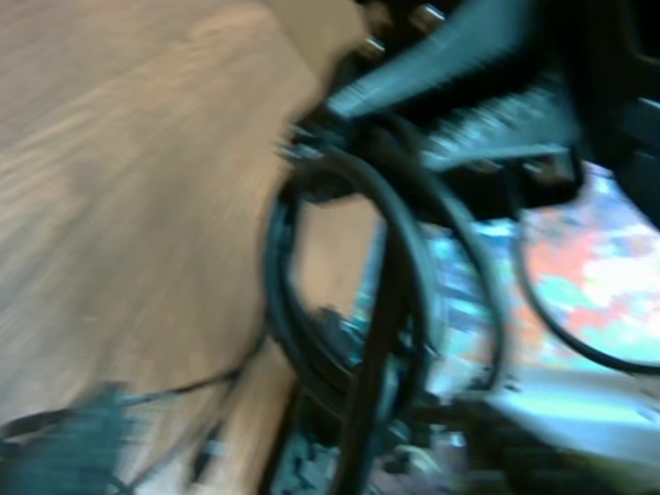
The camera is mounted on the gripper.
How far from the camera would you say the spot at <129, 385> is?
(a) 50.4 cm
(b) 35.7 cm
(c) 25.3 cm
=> b
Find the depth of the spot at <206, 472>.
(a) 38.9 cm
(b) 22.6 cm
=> a
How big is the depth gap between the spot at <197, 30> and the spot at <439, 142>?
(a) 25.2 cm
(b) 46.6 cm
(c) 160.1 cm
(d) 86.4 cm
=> b
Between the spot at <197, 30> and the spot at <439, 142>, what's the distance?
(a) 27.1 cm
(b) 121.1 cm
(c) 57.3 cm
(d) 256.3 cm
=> c
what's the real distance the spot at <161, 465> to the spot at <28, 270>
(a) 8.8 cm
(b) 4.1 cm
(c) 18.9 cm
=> c
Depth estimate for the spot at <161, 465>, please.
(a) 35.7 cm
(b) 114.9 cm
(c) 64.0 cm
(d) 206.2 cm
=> a
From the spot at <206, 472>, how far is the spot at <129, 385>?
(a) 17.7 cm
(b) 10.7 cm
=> b
